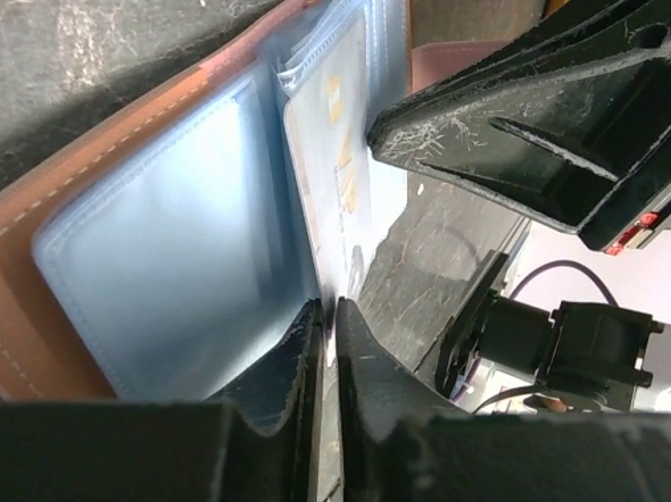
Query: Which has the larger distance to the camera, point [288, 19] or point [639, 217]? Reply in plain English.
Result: Point [639, 217] is further.
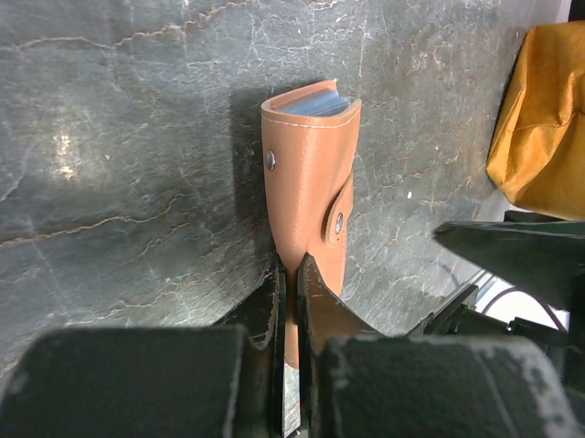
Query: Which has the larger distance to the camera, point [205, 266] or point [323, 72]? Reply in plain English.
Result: Point [323, 72] is further.
